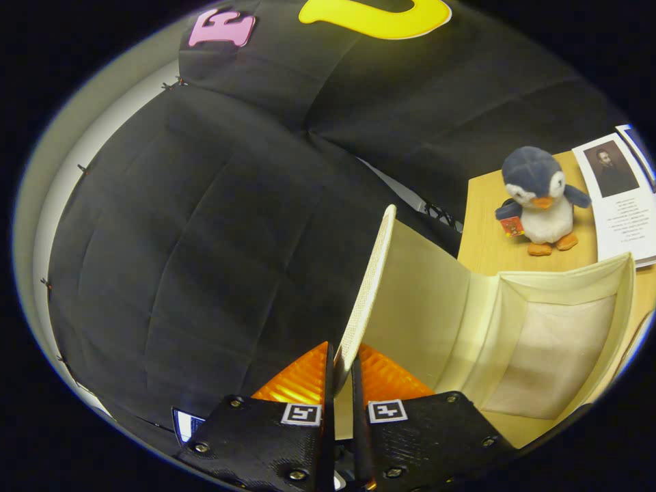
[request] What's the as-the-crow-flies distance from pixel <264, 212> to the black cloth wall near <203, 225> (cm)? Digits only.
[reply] 19.3
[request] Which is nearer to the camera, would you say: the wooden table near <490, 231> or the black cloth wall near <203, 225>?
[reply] wooden table
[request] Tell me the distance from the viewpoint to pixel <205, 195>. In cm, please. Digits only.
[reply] 57.0
